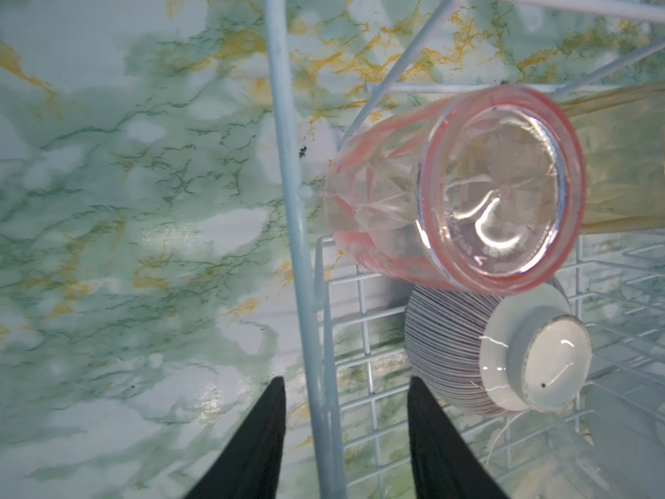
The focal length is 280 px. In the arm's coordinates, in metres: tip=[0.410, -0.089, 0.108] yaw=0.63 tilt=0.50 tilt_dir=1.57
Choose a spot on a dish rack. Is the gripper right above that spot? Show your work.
Dish rack: pixel (645, 281)
Going straight down, the gripper lands at: (296, 303)
Offset right in the picture: about 0.374 m
Offset up in the picture: about -0.017 m (measured in the arm's xy plane; from this camera angle, the point appears above the landing spot)
Picture right, in the arm's axes = (cos(yaw), sin(yaw)) = (cos(0.63), sin(0.63)) = (0.808, 0.589)
Picture up, in the arm's axes = (-sin(yaw), cos(yaw)) = (-0.589, 0.808)
Move = offset right * picture right + offset up * picture up = 0.374 * (0.808, 0.589) + (-0.017) * (-0.589, 0.808) = (0.312, 0.207) m
New position = tip + move = (0.410, -0.089) + (0.312, 0.207) = (0.722, 0.118) m
Length of the move = sqrt(0.312^2 + 0.207^2) = 0.374 m
Lined up (within 0.02 m)? 0.374 >= 0.02, so no
